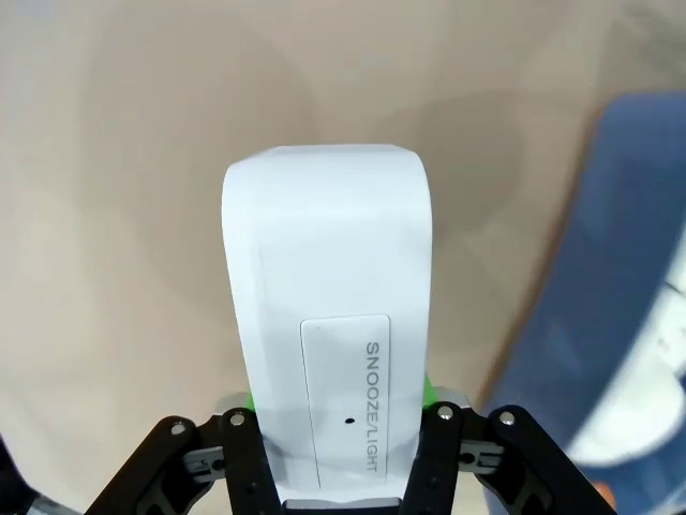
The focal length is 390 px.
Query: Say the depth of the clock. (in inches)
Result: 3.6
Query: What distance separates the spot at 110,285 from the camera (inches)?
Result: 8.1
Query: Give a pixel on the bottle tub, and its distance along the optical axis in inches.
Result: No bottle tub visible
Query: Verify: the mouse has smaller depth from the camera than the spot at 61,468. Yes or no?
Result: No mouse in this image
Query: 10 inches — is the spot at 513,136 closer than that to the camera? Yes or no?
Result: Yes
